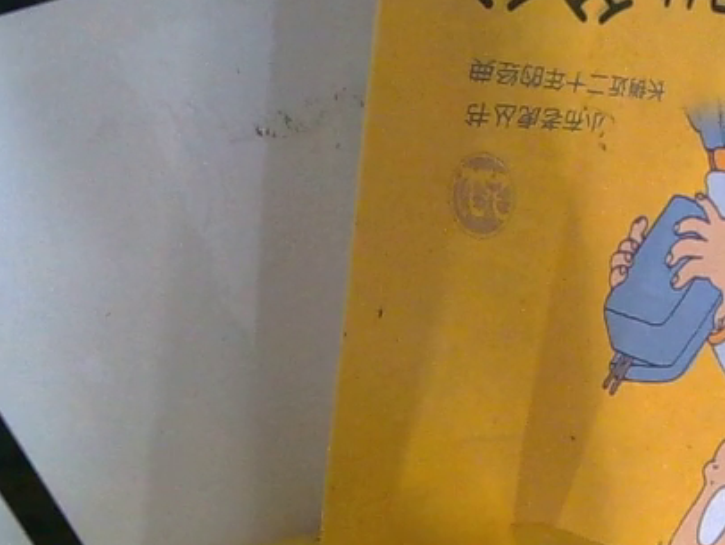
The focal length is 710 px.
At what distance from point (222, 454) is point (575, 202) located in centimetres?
5.2

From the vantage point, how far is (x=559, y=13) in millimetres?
85

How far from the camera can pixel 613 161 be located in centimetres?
8.9

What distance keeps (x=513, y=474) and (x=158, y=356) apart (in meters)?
0.044

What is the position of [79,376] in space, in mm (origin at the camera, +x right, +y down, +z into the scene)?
(-29, 11, 74)

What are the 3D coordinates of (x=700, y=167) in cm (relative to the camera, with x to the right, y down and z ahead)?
(4.6, -1.4, 9.4)

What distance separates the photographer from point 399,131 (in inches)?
3.17

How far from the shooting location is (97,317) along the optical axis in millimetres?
74

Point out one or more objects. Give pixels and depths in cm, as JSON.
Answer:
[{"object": "book", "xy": [643, 229], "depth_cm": 9.2}]

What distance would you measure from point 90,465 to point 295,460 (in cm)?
2.3

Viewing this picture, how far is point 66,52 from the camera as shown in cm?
7.3

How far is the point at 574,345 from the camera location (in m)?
0.088

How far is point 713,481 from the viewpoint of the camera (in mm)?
97

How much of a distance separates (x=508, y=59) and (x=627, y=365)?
4.2 centimetres

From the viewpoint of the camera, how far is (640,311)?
0.302 feet
